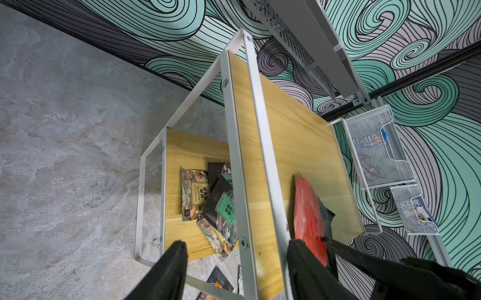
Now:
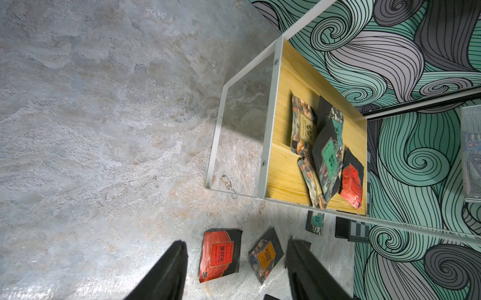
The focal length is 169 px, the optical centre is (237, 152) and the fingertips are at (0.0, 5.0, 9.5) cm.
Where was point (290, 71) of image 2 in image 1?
[178, 152]
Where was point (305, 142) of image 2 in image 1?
[198, 206]
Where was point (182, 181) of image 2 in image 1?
[107, 262]
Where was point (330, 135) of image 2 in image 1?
[222, 190]
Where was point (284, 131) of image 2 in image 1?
[178, 203]
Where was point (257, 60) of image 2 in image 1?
[157, 140]
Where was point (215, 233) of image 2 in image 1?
out of view
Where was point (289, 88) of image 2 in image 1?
[179, 165]
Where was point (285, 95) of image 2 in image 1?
[175, 173]
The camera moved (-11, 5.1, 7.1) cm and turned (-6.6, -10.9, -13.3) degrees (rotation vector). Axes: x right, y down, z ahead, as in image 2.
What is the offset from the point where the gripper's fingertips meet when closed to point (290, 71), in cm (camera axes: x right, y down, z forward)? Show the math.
In image 1: (178, 152)
Lens distortion: small
Without the rotation = (178, 152) rotated by (6.6, 10.9, 13.3) degrees = (215, 123)
Parallax in x = 215 - 290 = -75 px
Pixels from centre = 215 - 237 = -22 px
Depth = (focal length * move right - pixels from centre * move ahead) / parallax = (169 * (-11) - (-22) * 7.1) / (-75) = (-1859 - (-156.2)) / (-75) = -1702.8 / (-75) = 22.7 cm
Right of the camera: about 7.1 cm
Down from the camera: about -10.3 cm
Offset = (right, down, depth) - fingertips = (7.1, -10.3, 22.7) - (0.0, 5.0, 9.5) = (7.1, -15.3, 13.2) cm
Is that point where the fingertips would close? no
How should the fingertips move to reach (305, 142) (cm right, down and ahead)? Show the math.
In image 1: (198, 206)
Lens distortion: small
Without the rotation = (198, 206) rotated by (6.6, 10.9, 13.3) degrees = (223, 178)
Parallax in x = 223 - 305 = -82 px
Pixels from centre = 223 - 237 = -14 px
Depth = (focal length * move right - pixels from centre * move ahead) / parallax = (169 * (-11) - (-14) * 7.1) / (-82) = (-1859 - (-99.4)) / (-82) = -1759.6 / (-82) = 21.5 cm
Right of the camera = (x - centre x) * depth / focal length = (305 - 237) * 21.5 / 169 = 8.7 cm
Down from the camera = (y - centre y) * depth / focal length = (142 - 152) * 21.5 / 169 = -1.3 cm
Offset = (right, down, depth) - fingertips = (8.7, -1.3, 21.5) - (0.0, 5.0, 9.5) = (8.7, -6.3, 12.0) cm
Is that point where the fingertips would close? no
